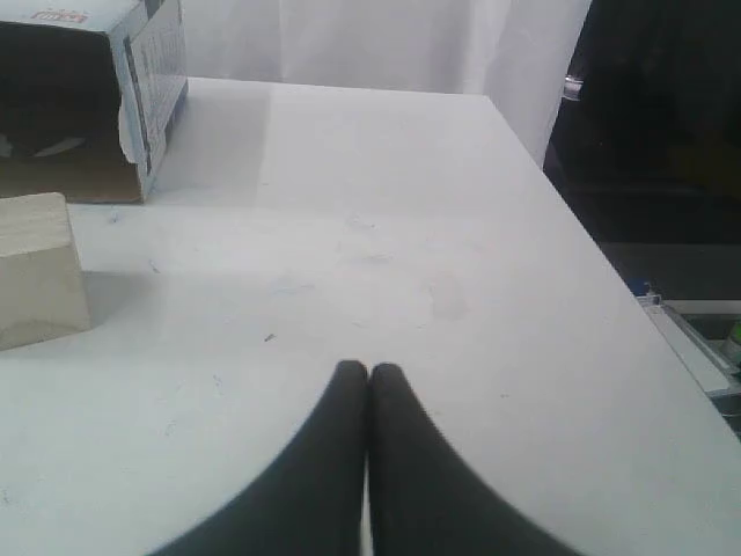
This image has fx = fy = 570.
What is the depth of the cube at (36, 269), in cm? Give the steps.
True size ≈ 8.5 cm
Edge pixels: (27, 195), (46, 339)
Size in pixels = √((46 − 27)² + (339 − 195)²) = 145 px
Depth = focal length × true size / size in pixels = 570 × 8.5 / 145 = 33.4 cm
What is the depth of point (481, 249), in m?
0.449
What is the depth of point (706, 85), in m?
1.869
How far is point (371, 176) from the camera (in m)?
0.526
